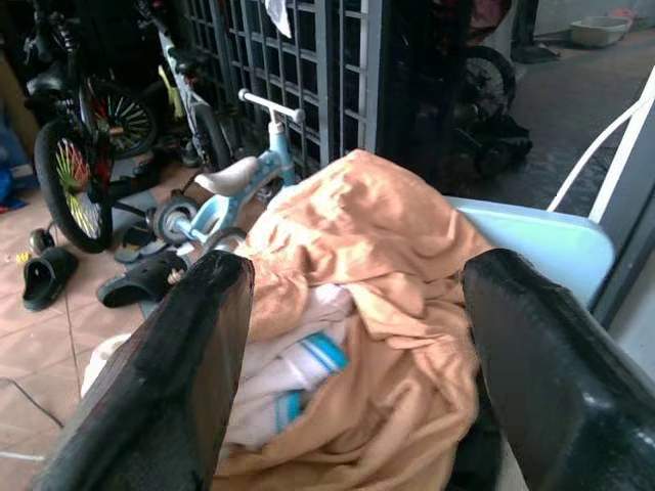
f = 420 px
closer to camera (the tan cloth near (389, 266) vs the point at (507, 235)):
the tan cloth near (389, 266)
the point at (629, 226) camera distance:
698 mm
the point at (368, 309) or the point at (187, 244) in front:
the point at (368, 309)
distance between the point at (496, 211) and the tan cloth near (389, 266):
161 mm
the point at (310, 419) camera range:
247 mm
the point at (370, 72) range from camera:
1053 mm
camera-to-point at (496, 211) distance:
430 mm
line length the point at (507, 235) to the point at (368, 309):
203 mm
